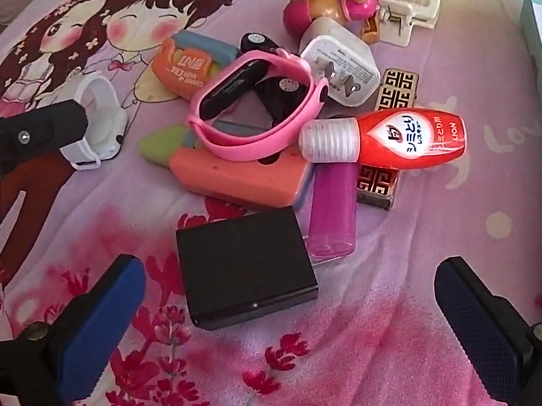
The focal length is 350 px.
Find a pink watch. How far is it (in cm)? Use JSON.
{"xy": [235, 80], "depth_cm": 16.4}
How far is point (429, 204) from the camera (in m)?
0.16
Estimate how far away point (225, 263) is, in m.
0.13
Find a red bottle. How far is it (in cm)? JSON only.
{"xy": [389, 138], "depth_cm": 14.1}
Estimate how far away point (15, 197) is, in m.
0.19
